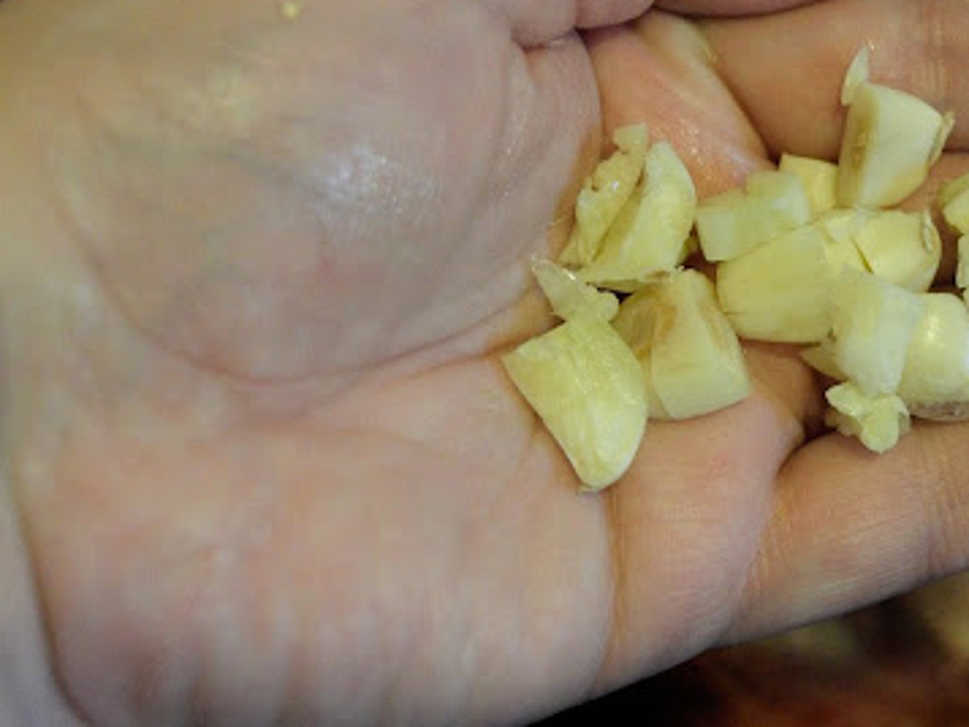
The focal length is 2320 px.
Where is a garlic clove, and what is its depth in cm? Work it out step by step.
Position in the image: (584, 394)
Edge pixels: (552, 329), (622, 473)
Size in the image = sqrt((622 - 552)**2 + (473 - 329)**2) = 160 px
Physical size ~ 1.9 cm
Distance from the camera = focal length * physical size / size in the image = 2320 * 1.9 / 160 = 27.6 cm
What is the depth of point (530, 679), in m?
0.26
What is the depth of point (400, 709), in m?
0.26
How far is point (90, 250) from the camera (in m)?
0.24
